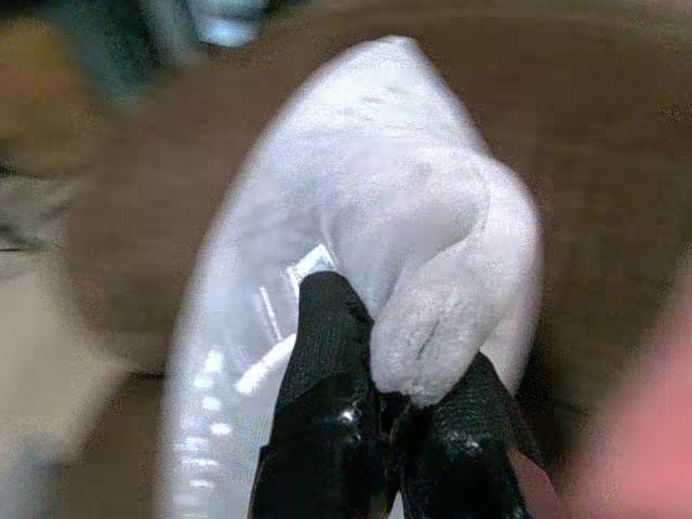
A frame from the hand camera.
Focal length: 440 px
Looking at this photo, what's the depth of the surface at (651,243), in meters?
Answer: 0.349 m
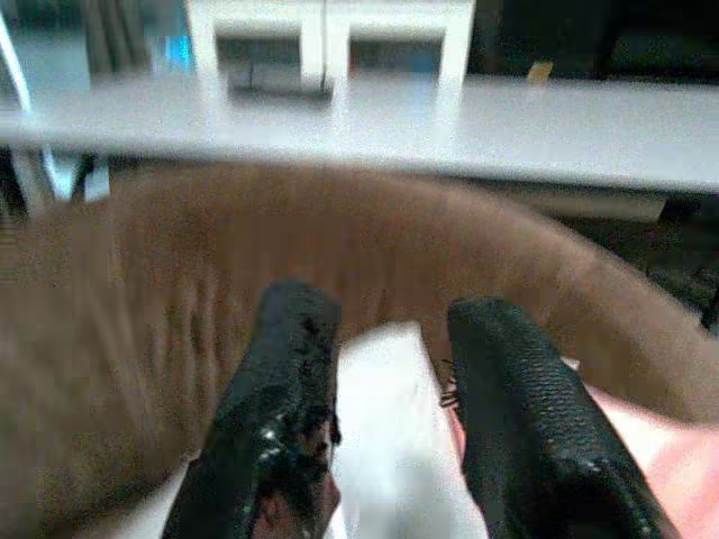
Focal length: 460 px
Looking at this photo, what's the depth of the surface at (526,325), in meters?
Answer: 0.081 m
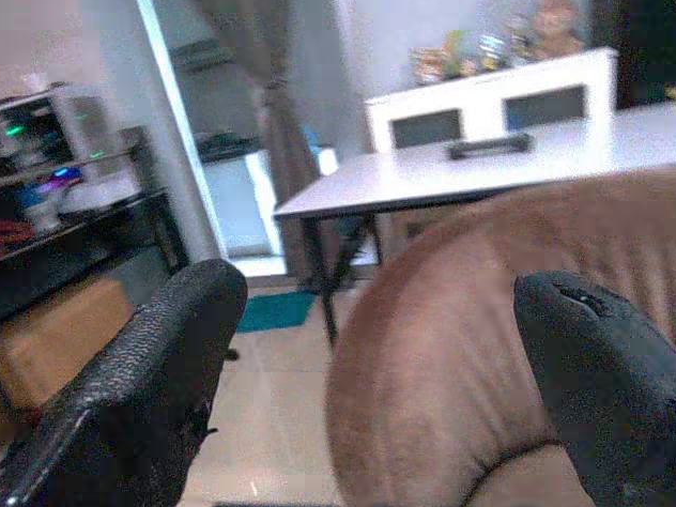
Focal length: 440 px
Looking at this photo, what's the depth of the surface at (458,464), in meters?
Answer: 0.565 m
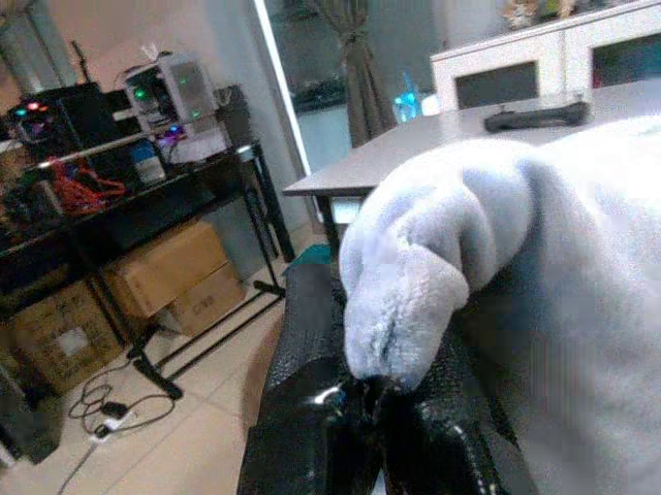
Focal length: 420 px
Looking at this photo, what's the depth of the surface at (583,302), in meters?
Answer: 0.088 m
